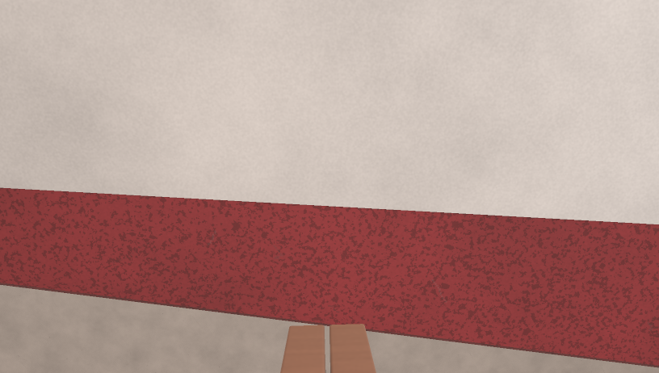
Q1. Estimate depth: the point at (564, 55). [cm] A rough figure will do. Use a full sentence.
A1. The z-distance from the camera to the point at (564, 55) is 15 cm.

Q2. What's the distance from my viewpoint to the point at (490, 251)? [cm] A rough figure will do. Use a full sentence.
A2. The depth of the point at (490, 251) is 17 cm.

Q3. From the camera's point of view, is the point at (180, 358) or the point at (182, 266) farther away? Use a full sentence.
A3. Looking at the point at (182, 266) and the point at (180, 358), the one further back is the point at (180, 358).

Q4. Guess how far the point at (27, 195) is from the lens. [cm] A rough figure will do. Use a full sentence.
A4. In this image, the depth of the point at (27, 195) is roughly 16 cm.

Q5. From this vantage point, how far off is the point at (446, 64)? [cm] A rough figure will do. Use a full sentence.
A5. The distance between the lens and the point at (446, 64) is 15 cm.

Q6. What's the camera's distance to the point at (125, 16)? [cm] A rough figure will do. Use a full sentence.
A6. The point at (125, 16) sits 15 cm from the camera.

